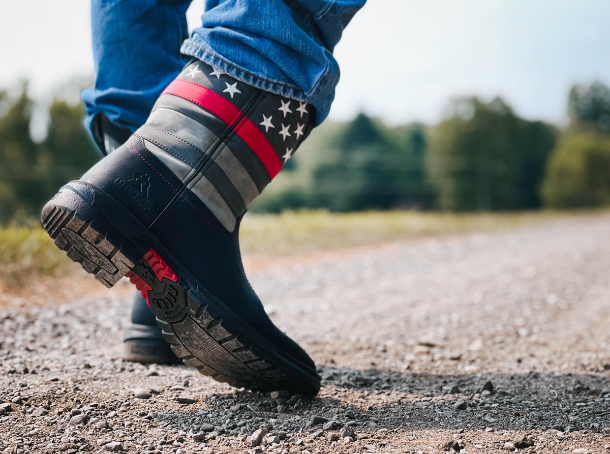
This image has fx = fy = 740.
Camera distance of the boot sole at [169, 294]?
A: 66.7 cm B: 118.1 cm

A

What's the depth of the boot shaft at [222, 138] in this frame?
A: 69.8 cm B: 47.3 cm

A

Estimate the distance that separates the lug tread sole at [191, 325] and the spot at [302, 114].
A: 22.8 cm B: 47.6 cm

A

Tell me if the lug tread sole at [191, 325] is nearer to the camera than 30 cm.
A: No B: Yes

A

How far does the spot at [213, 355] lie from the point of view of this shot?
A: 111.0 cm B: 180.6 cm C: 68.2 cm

C

